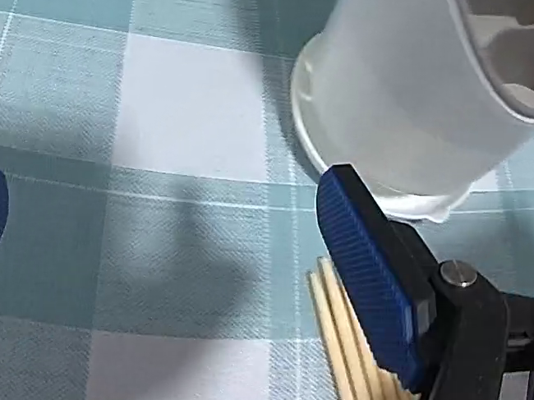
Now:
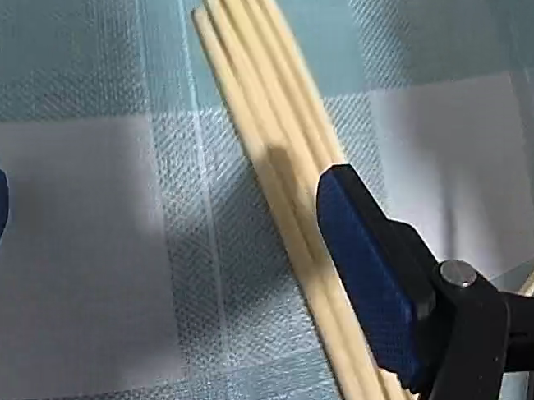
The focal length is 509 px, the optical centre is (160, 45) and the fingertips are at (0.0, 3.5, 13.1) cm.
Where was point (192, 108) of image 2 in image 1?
[298, 337]
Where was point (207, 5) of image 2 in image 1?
[320, 268]
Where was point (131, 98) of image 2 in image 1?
[257, 328]
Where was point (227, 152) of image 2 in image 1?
[317, 367]
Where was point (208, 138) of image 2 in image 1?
[306, 358]
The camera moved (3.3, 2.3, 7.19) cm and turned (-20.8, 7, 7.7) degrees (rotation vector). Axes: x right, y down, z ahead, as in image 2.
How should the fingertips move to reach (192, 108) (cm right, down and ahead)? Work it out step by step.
Match in image 1: (298, 337)
Lens distortion: too large to triangulate
Depth by eye ≈ 13.9 cm
Right of the camera = (x - centre x) * depth / focal length = (192 - 160) * 13.9 / 509 = 0.9 cm
Down from the camera = (y - centre y) * depth / focal length = (108 - 45) * 13.9 / 509 = 1.7 cm
From the fingertips = (right, down, depth) - fingertips = (0.9, 1.7, 13.9) - (0.0, 3.5, 13.1) = (0.9, -1.8, 0.8) cm
Is that point where the fingertips would close? maybe
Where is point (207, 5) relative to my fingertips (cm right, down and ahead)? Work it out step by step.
Match in image 1: (320, 268)
Lens distortion: too large to triangulate
Depth by eye ≈ 15.0 cm
Right of the camera = (x - centre x) * depth / focal length = (207 - 160) * 15.0 / 509 = 1.4 cm
Down from the camera = (y - centre y) * depth / focal length = (5 - 45) * 15.0 / 509 = -1.2 cm
From the fingertips = (right, down, depth) - fingertips = (1.4, -1.2, 15.0) - (0.0, 3.5, 13.1) = (1.4, -4.7, 1.9) cm
Is that point where the fingertips would close? no
